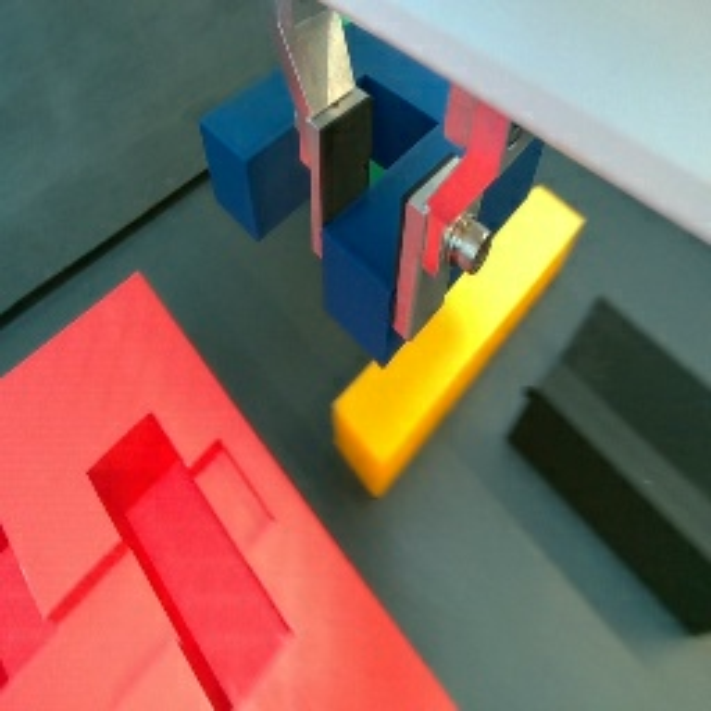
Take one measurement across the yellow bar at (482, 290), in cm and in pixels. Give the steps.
Physical size ≈ 20.3 cm
Edges: (348, 461), (556, 197)
Apparent size = √((556 − 348)² + (461 − 197)²) = 336 px
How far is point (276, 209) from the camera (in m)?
0.19
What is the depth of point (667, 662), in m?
0.22
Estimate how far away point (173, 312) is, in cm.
30.0
